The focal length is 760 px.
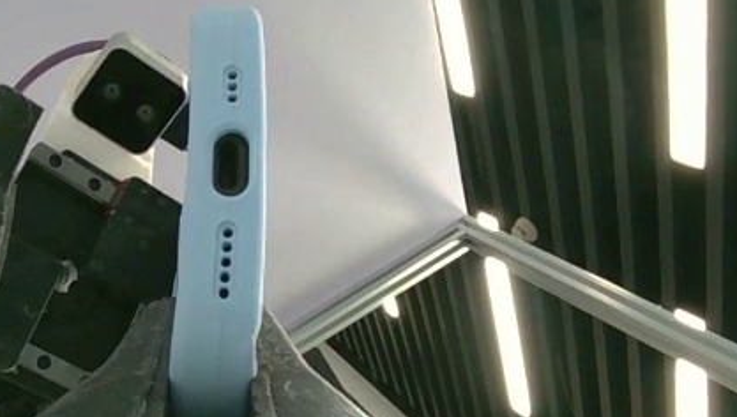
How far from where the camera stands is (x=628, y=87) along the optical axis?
240.6 centimetres

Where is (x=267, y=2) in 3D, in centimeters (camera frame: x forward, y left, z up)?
(80.7, 10.9, 21.9)

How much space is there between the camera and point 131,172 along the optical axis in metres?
0.344

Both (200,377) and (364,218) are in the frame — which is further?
(364,218)

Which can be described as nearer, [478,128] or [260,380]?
[260,380]

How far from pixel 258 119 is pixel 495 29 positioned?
2.718 metres

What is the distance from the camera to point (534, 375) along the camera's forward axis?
11.569 feet

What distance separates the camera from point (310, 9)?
839mm

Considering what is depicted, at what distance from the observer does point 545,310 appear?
3264mm

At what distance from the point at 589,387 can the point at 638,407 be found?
24.3 cm

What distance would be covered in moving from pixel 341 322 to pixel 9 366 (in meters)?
0.749

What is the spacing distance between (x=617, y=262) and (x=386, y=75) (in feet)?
6.669

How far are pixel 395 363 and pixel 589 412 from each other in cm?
133.0

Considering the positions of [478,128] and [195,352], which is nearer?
[195,352]

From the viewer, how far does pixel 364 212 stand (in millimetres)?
993

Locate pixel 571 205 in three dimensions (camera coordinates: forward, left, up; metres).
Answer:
(2.820, -0.688, 0.007)

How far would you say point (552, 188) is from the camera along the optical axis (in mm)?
2864

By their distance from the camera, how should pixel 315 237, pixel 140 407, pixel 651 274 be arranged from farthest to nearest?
pixel 651 274 → pixel 315 237 → pixel 140 407

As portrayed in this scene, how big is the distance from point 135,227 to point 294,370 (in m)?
0.238

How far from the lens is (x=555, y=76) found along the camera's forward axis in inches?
102.63

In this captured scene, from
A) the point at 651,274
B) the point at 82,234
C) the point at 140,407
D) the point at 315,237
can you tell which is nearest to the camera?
the point at 140,407

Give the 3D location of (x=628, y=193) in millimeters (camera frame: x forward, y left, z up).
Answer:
(2583, -799, 46)

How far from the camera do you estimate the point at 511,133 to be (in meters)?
2.929
